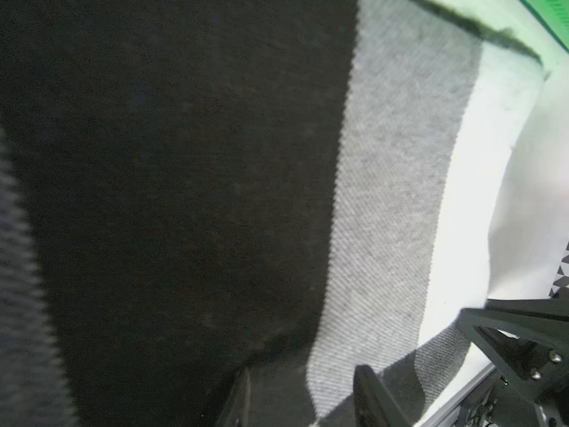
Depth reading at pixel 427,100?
Somewhere near 10.1 centimetres.
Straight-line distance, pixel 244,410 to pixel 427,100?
About 12.4 centimetres apart.
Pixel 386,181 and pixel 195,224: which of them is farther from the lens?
Pixel 386,181 is further away.
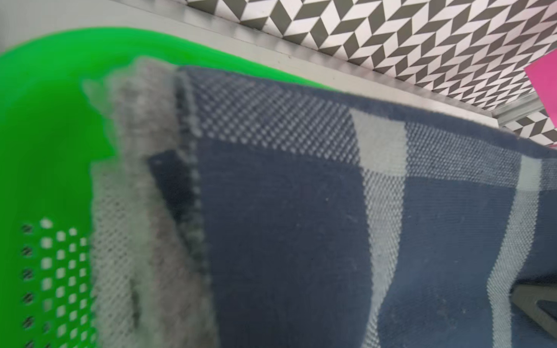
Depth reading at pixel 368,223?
Somewhere near 9.0 centimetres.
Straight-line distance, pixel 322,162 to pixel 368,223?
About 2.9 centimetres apart.
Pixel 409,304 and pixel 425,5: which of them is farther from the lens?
Pixel 425,5 is further away.
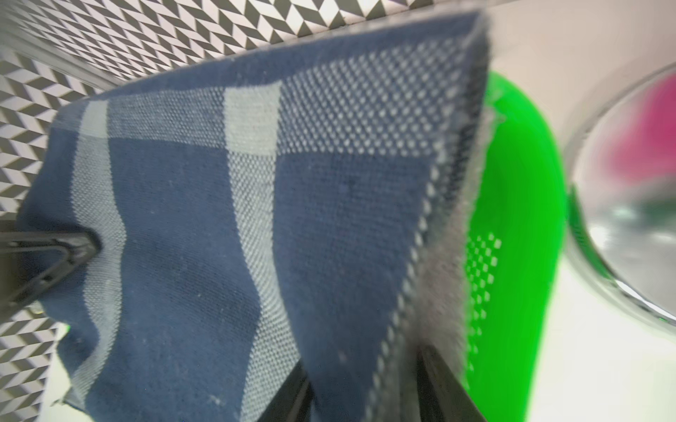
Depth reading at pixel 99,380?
Somewhere near 16.5 centimetres.
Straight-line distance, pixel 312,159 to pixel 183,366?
About 13.7 centimetres apart.
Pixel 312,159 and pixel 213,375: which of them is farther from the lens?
Pixel 213,375 is further away.
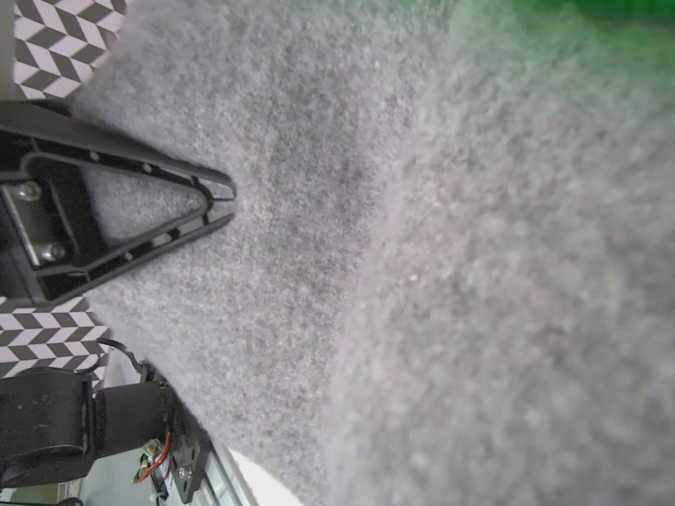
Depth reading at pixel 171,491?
Somewhere near 40.1 centimetres.
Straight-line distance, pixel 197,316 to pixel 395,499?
About 11.3 centimetres apart.
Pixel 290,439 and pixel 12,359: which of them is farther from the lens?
Pixel 12,359 is further away.
